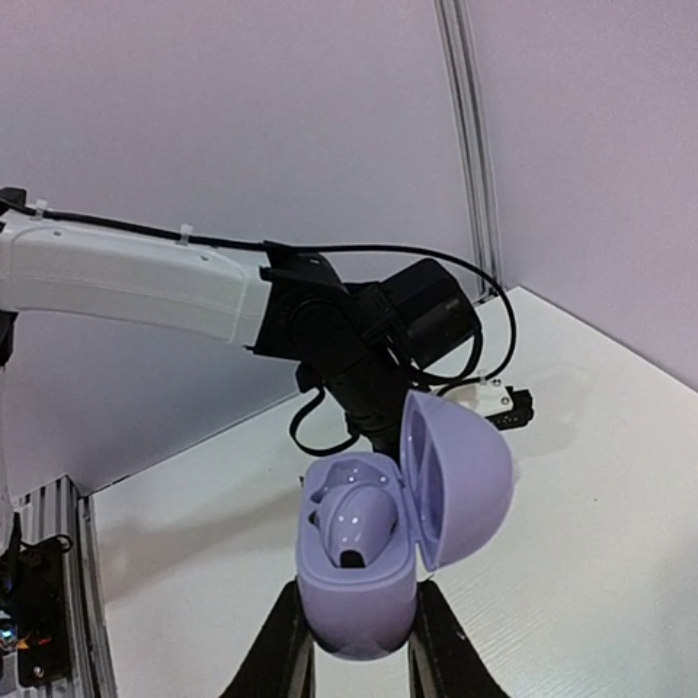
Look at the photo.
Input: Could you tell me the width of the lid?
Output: roughly 2.0cm
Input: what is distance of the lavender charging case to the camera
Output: roughly 8.1cm
